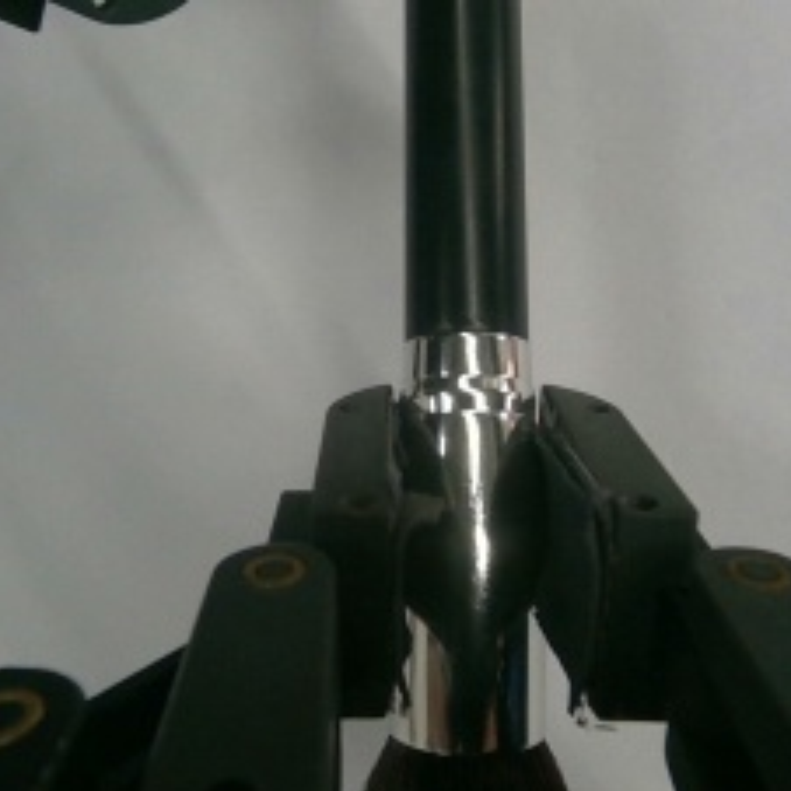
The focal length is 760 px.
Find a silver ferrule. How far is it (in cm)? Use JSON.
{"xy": [467, 698], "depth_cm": 8.6}
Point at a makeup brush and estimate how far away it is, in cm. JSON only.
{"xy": [498, 785], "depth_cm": 8.1}
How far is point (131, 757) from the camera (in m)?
0.066
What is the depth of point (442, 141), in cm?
9.5
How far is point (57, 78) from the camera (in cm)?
17.8
